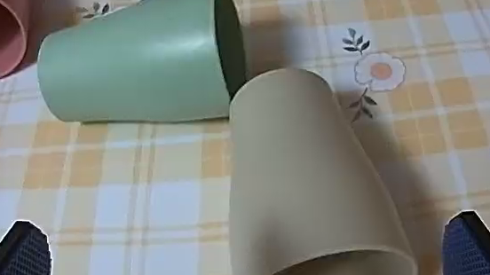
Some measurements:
the beige cup at (326, 226) camera depth	18.2 cm
the green cup at (162, 58) camera depth	26.2 cm
the green cup at (162, 58) est. width	6.0 cm
